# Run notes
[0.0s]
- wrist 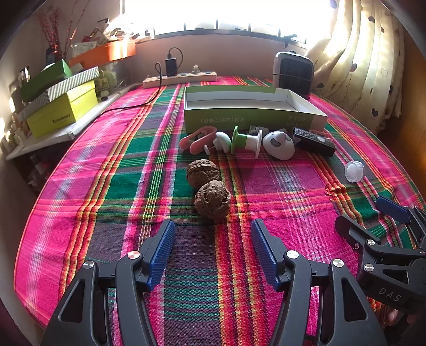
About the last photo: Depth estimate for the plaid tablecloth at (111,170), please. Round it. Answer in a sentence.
The picture puts the plaid tablecloth at (111,170) at a depth of 17 cm.

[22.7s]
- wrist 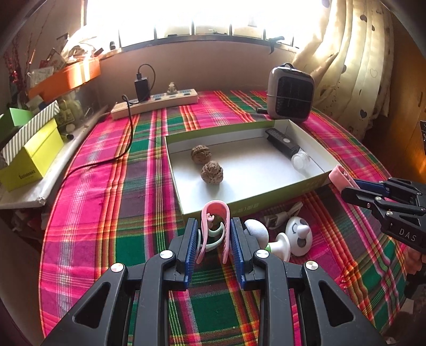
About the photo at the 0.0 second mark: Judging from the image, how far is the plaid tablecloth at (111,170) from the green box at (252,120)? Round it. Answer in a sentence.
The distance from the plaid tablecloth at (111,170) to the green box at (252,120) is 20 cm.

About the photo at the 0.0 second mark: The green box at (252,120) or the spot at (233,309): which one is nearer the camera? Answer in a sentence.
Of the green box at (252,120) and the spot at (233,309), nearest the camera position is the spot at (233,309).

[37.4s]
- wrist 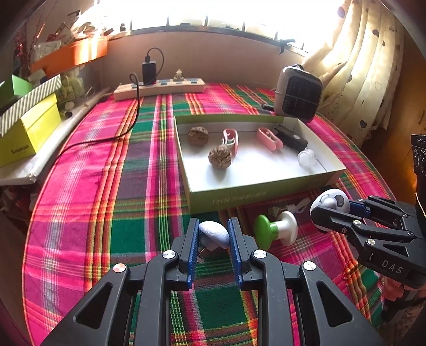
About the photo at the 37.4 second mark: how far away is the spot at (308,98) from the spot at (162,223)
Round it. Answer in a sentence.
Taking depth into account, the spot at (162,223) and the spot at (308,98) are 39 cm apart.

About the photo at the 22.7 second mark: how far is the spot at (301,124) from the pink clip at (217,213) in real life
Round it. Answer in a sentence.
The distance from the pink clip at (217,213) to the spot at (301,124) is 36 cm.

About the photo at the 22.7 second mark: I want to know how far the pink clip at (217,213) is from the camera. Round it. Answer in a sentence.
The distance between the lens and the pink clip at (217,213) is 13 cm.

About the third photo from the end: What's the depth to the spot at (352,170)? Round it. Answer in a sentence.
The camera is separated from the spot at (352,170) by 15 cm.

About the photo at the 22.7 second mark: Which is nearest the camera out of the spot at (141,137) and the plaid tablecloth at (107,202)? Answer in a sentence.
Between the spot at (141,137) and the plaid tablecloth at (107,202), the one that comes first in depth is the plaid tablecloth at (107,202).

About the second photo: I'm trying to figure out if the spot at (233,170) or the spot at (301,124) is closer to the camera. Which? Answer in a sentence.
Between the spot at (301,124) and the spot at (233,170), the nearer to the camera turns out to be the spot at (233,170).

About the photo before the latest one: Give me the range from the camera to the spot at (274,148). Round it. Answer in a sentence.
In camera coordinates, the spot at (274,148) has a depth of 27 cm.

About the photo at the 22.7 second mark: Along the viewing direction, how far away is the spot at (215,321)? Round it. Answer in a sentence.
The camera is separated from the spot at (215,321) by 11 cm.

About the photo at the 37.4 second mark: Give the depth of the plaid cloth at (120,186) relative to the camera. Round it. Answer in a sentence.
Measured from the camera, the plaid cloth at (120,186) is 17 cm away.

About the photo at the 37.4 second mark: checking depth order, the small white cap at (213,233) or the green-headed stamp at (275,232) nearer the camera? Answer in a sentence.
Comparing the small white cap at (213,233) and the green-headed stamp at (275,232), the smaller distance from the camera belongs to the small white cap.

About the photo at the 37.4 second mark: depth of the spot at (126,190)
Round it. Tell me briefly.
The depth of the spot at (126,190) is 17 cm.

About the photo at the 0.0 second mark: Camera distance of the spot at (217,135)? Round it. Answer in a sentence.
The estimated depth of the spot at (217,135) from the camera is 18 cm.

